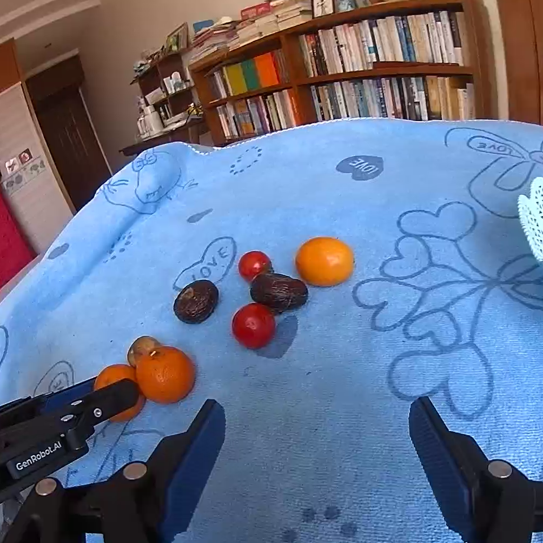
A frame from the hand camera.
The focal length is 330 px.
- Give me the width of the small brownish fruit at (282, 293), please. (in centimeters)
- Maybe 2.6 centimeters.
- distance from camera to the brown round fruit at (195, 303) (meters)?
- Maybe 0.237 meters.
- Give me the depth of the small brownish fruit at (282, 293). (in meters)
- The depth is 0.217 meters.
